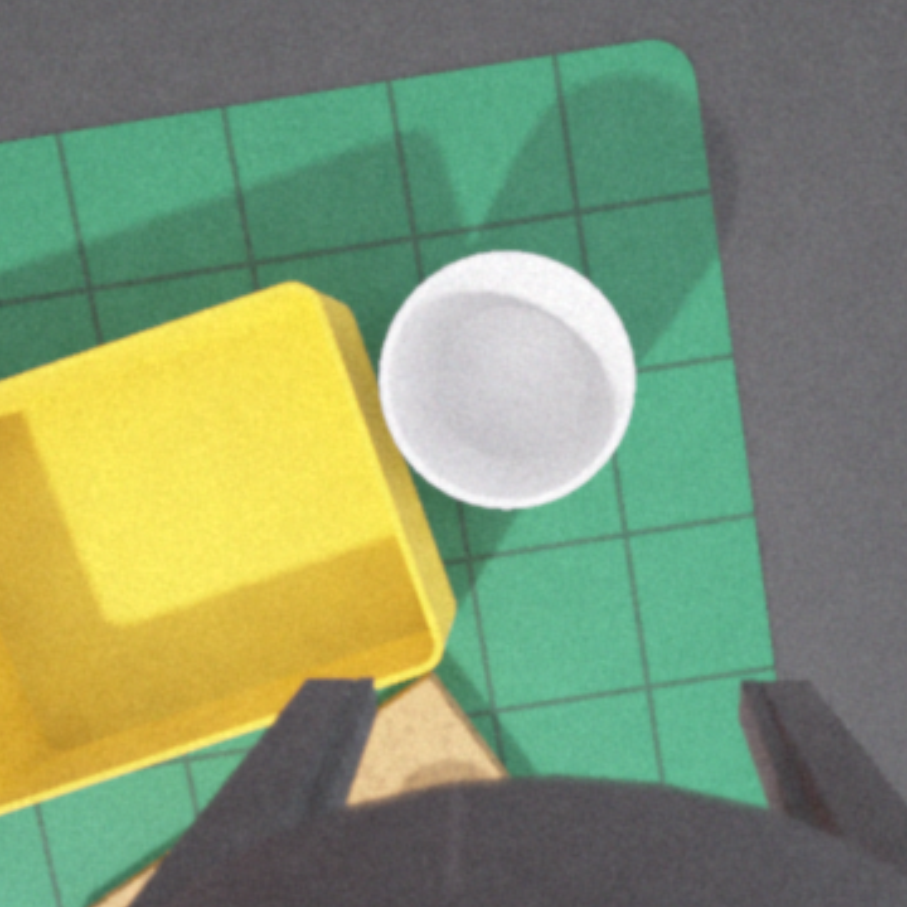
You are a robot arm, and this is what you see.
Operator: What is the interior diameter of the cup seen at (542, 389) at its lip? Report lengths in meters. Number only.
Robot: 0.066
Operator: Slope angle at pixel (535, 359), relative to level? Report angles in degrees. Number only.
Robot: 0
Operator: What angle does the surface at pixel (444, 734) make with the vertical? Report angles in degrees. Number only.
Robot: 90
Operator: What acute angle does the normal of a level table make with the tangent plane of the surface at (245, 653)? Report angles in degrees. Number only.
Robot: 90
